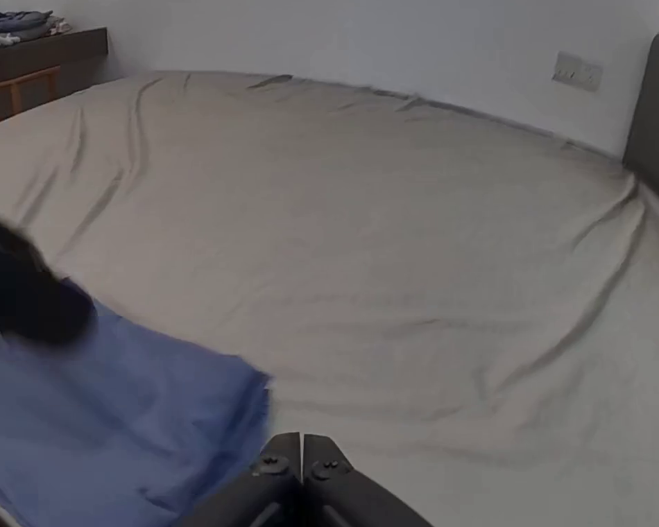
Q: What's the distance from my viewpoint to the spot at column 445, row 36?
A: Roughly 1187 millimeters
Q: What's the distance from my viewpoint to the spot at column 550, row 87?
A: Roughly 1161 millimeters
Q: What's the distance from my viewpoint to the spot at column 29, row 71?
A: Roughly 1175 millimeters
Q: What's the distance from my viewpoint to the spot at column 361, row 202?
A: Roughly 565 millimeters
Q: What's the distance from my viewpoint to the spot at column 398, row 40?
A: Roughly 1240 millimeters
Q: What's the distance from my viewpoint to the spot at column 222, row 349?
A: Roughly 314 millimeters
